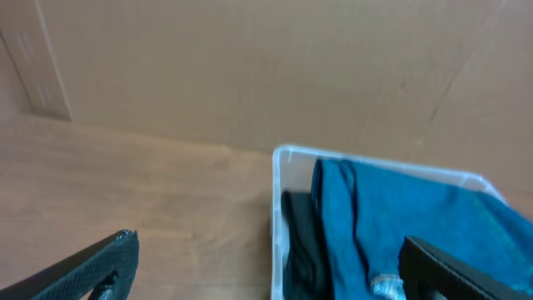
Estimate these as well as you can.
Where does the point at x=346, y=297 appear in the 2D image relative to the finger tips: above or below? The point at x=346, y=297 appears below the finger tips in the 2D image.
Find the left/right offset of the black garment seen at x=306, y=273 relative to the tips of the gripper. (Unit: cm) It's 4.6 cm to the right.
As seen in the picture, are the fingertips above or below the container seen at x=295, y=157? In the picture, the fingertips are below the container seen at x=295, y=157.
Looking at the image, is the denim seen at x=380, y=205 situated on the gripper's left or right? Pretty sure it's right.
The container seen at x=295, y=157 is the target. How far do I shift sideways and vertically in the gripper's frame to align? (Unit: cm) It's 4.5 cm to the right and 14.1 cm down in the gripper's frame.
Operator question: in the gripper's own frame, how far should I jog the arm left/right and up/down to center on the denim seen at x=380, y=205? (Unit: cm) To center the denim seen at x=380, y=205 on the tool axis, the gripper moves 15.1 cm to the right and 15.4 cm down.
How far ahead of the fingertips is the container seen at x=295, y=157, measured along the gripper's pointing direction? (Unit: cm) 33.8 cm in the pointing direction.
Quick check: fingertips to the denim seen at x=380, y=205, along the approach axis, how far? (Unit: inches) 8.9 in more.
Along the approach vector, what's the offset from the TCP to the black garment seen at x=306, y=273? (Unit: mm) Approximately 158 mm.
